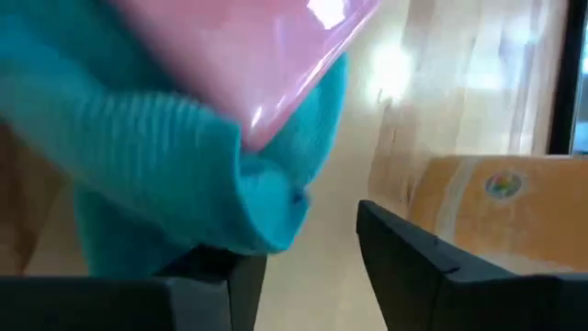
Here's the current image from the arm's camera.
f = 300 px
To aim at the microfiber cloth near (176, 192), where should the TCP go, across and up or down (m)? Count right and up as positive. -> -0.035, 0.028
Is the pink case near (248, 51) to your left, gripper-wise? -> Yes
Guess how far the pink case near (248, 51) is from the lens. (in m) -> 0.071
